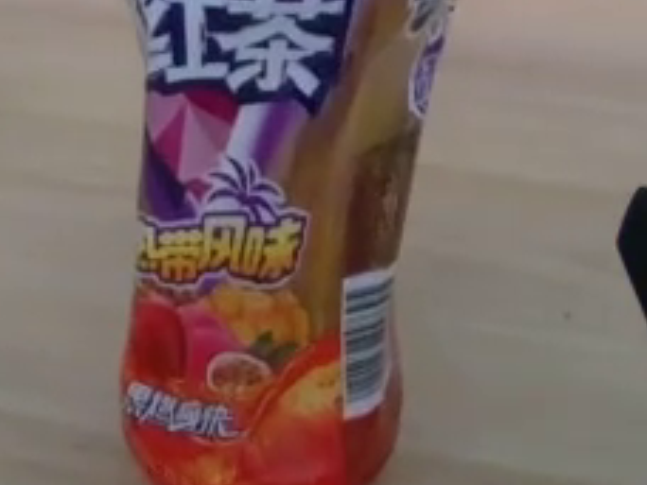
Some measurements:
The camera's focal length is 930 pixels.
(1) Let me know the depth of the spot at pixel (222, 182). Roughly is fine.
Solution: Maybe 16 centimetres.
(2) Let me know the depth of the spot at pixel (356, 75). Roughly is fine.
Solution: Maybe 15 centimetres.
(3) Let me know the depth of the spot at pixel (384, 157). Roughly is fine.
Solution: Maybe 16 centimetres.
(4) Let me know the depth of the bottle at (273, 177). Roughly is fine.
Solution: Maybe 15 centimetres.
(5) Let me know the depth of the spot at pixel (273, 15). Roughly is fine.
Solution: Maybe 14 centimetres.
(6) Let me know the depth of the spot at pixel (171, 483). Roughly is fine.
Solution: Maybe 20 centimetres.
